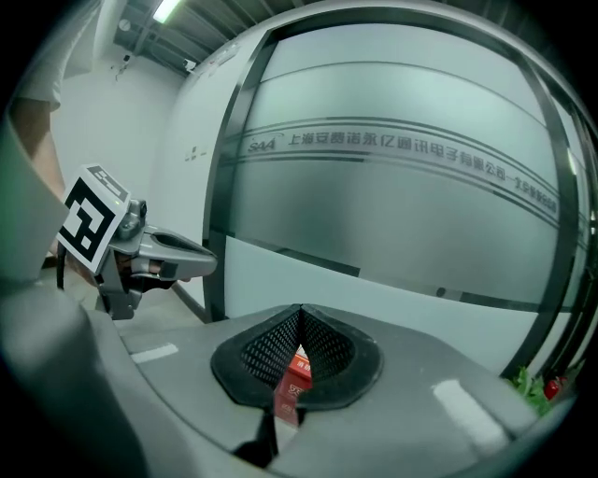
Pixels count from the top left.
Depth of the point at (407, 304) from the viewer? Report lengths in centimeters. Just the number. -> 46.2
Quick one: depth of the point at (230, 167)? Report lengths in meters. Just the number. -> 0.730
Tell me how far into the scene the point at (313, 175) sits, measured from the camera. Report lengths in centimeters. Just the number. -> 56.9
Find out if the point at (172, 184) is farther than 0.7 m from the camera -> Yep.
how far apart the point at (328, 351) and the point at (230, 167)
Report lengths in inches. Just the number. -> 36.1
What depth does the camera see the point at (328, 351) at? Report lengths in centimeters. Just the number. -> 7.6
